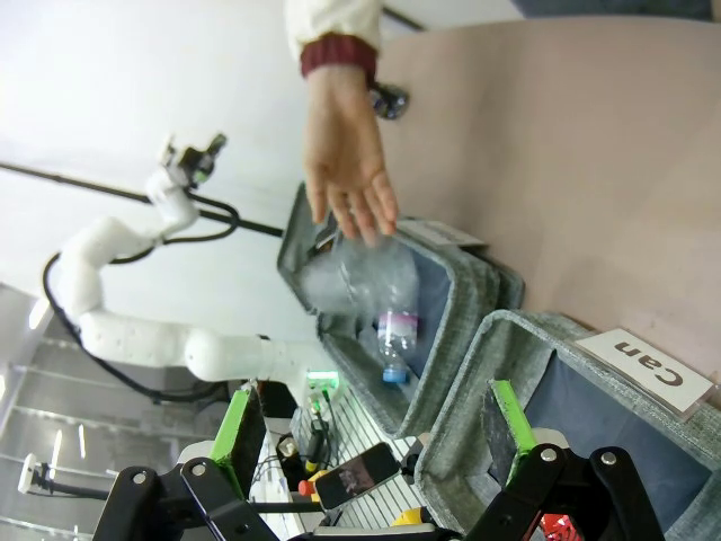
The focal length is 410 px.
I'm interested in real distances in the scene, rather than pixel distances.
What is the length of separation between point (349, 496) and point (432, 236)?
0.493 m

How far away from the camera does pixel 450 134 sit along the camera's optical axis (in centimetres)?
59.4

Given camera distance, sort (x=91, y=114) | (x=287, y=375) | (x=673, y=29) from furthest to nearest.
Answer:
(x=91, y=114) > (x=287, y=375) > (x=673, y=29)

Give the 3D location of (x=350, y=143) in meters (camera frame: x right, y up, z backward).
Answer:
(-0.011, 0.142, -0.414)

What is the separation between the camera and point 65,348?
325.7 centimetres

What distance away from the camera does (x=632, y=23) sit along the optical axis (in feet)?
1.043

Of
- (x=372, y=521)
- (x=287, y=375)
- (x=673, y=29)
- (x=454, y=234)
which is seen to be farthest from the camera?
(x=287, y=375)

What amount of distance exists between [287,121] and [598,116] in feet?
3.807

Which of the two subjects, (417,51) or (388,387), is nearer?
(388,387)

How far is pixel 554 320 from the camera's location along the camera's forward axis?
0.340 metres

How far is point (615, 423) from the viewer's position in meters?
0.296

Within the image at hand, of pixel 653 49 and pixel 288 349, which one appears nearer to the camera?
pixel 653 49

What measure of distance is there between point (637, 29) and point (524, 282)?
1.067 feet

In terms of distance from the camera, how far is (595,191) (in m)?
0.363

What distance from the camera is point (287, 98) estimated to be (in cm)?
129.5

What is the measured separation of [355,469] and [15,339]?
13.179ft

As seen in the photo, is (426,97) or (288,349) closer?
(426,97)

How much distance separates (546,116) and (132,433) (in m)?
3.759

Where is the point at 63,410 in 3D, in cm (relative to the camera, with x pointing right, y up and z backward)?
(-262.6, -116.4, -279.8)

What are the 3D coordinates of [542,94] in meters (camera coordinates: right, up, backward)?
(0.225, 0.230, -0.439)

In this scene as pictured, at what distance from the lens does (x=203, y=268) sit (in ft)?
5.258

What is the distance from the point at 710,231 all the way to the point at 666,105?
0.440 feet

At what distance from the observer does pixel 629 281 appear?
31.9cm
